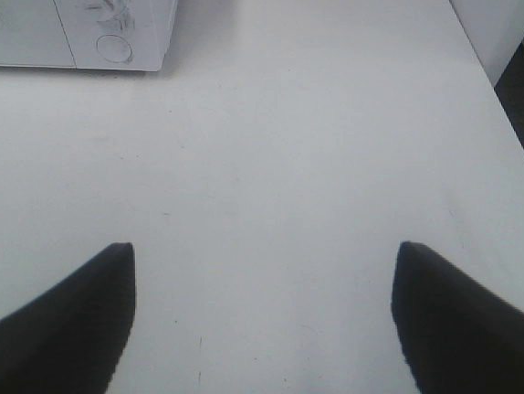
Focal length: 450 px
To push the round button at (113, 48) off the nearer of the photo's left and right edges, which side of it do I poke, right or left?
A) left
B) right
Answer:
B
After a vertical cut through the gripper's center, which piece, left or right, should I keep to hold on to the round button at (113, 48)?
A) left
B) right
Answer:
A
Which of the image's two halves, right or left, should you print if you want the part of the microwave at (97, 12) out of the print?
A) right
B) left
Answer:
A
